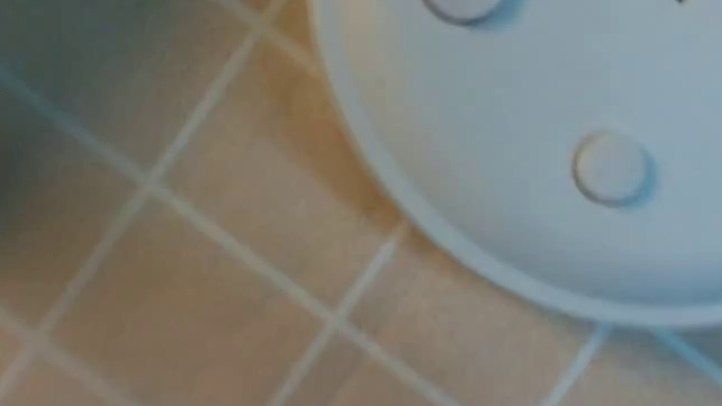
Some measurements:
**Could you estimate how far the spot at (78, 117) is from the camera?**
Approximately 8.2 inches.

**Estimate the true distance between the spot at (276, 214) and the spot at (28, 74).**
Approximately 2.3 inches.

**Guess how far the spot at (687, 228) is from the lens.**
Approximately 7.4 inches.

